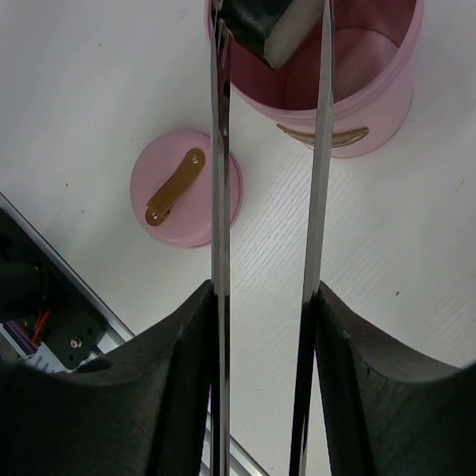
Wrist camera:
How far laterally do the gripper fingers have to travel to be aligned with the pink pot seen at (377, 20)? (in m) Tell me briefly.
Something like 0.086 m to the right.
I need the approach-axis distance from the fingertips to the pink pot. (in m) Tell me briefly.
0.236 m ahead.
